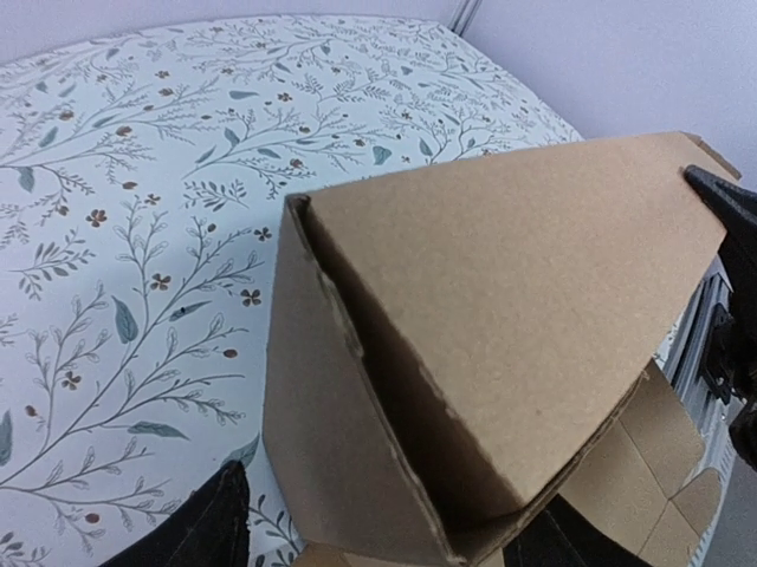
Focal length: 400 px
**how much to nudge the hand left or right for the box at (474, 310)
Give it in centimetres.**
Roughly 1.6 cm right.

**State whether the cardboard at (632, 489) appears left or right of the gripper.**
right

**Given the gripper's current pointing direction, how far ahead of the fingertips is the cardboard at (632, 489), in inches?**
About 3.9 in, forward only.

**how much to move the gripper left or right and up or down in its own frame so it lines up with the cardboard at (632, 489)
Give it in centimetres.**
It's 21.4 cm right and 18.2 cm down in the gripper's frame.

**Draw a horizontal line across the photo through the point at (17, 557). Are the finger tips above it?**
Yes.

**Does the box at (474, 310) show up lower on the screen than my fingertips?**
No.

